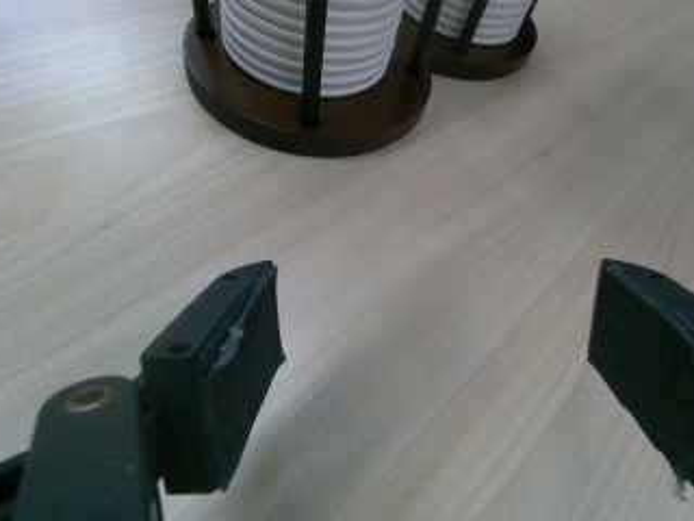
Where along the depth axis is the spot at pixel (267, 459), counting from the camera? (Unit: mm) 124 millimetres
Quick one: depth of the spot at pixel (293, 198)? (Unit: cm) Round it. 18 centimetres
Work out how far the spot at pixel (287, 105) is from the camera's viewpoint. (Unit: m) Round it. 0.19 metres
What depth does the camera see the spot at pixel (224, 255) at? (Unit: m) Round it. 0.16 metres
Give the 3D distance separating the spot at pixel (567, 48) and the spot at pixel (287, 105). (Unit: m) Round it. 0.20 metres
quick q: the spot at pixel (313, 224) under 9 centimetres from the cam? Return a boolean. False
